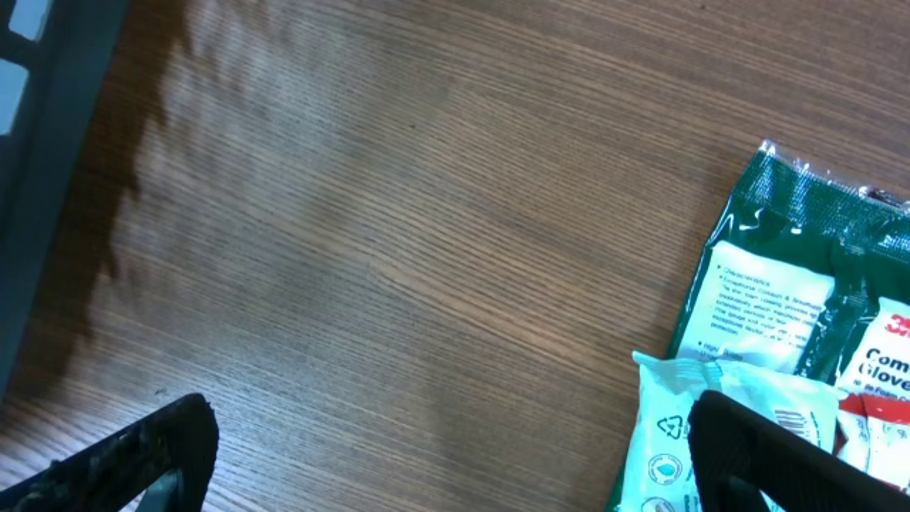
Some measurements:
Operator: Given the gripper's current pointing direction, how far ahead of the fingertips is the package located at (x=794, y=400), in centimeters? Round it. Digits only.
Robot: 7
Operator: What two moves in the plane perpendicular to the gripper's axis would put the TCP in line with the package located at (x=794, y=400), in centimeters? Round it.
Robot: right: 14, down: 6
